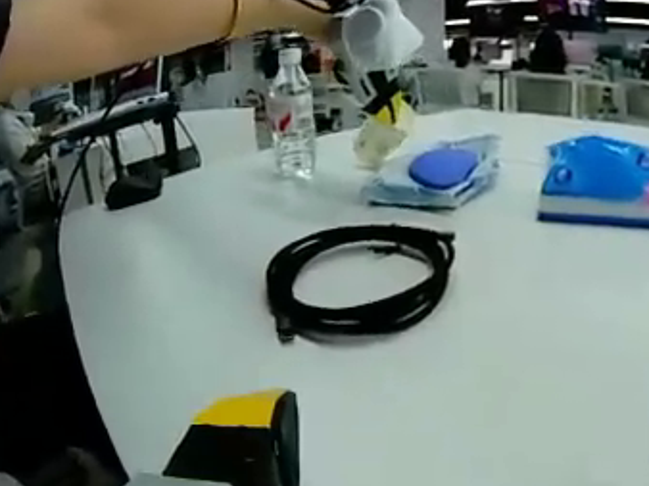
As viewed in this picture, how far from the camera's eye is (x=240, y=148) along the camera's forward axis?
86.11 inches

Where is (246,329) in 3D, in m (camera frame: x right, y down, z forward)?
(-0.050, 0.052, 0.247)

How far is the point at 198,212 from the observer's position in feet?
1.618

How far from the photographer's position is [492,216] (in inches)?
14.18

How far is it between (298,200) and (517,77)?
260.1cm

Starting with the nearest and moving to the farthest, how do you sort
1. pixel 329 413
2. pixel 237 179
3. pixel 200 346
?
pixel 329 413, pixel 200 346, pixel 237 179

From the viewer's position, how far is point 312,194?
49.5 centimetres

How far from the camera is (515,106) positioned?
2.499m

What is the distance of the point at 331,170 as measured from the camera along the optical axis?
1.990 ft

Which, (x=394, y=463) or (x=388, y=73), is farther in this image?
(x=388, y=73)

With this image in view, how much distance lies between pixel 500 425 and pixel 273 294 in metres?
0.159

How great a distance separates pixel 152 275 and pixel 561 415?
0.323m

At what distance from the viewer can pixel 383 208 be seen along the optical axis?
417 mm

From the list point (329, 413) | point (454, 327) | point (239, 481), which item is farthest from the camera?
point (454, 327)

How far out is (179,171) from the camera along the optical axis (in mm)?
967

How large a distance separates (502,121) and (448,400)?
0.931 meters

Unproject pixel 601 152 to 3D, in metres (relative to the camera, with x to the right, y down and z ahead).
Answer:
(0.250, -0.084, 0.304)

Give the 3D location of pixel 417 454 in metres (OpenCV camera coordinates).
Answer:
(0.030, 0.084, 0.143)

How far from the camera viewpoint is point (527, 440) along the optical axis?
0.133 meters

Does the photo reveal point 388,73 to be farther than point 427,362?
Yes

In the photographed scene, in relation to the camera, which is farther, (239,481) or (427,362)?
(427,362)

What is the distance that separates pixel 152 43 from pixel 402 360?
30.3 centimetres

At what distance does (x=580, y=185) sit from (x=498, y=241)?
0.329 feet
